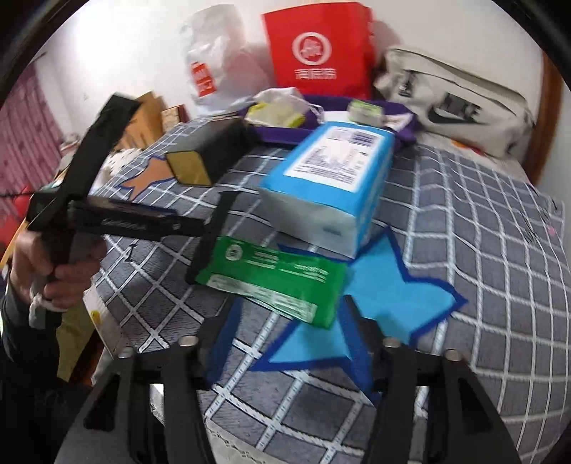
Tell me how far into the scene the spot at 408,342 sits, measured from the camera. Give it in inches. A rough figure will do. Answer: 5 in.
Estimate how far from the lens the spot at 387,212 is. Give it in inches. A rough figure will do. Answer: 8 in.
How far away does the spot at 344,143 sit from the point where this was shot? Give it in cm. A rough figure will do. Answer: 20 cm.
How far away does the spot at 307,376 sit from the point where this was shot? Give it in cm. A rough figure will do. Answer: 13 cm.
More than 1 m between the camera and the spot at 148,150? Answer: Nope.
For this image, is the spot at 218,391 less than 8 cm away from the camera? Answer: Nope.
